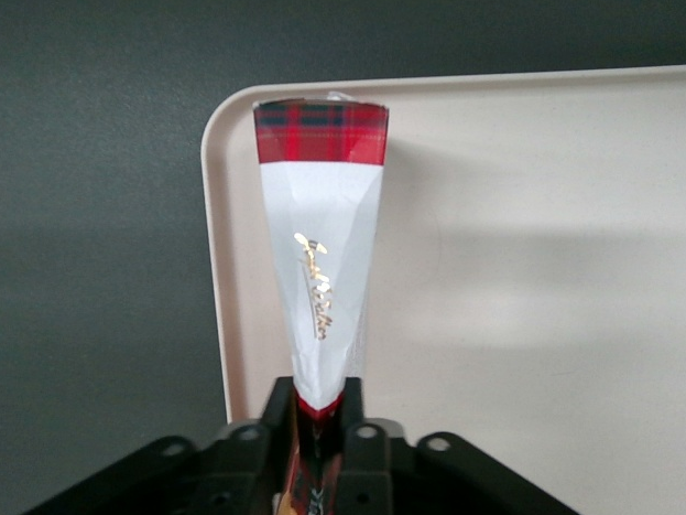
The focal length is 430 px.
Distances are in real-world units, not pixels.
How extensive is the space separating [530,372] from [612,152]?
126 millimetres

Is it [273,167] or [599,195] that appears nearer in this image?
[273,167]

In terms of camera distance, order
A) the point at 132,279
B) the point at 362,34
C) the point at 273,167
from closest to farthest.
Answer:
the point at 273,167 → the point at 362,34 → the point at 132,279

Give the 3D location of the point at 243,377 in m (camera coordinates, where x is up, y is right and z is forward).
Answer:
(-0.071, -0.058, 0.251)

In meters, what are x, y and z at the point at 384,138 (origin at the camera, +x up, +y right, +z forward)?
(0.038, 0.013, 0.135)

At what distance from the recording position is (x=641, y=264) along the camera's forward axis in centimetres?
23.0

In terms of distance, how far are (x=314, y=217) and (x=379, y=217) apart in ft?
0.34

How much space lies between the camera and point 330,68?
0.725 ft

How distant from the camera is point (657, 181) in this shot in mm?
222

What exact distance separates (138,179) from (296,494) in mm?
183

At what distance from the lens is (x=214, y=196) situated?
0.23 m

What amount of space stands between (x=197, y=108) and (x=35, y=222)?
4.44 inches

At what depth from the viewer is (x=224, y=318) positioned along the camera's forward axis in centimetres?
23.9

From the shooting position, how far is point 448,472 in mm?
98

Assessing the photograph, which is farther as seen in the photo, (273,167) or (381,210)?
(381,210)

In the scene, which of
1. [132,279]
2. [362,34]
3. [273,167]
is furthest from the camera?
[132,279]

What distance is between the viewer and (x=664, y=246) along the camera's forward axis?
22.7 centimetres

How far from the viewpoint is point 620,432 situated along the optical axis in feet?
0.81

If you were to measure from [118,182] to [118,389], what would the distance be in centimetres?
12.3

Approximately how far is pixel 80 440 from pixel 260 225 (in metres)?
0.17

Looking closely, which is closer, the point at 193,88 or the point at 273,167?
the point at 273,167

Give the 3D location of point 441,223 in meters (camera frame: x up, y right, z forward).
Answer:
(0.018, 0.053, 0.231)

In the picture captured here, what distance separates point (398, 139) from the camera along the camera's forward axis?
225 mm
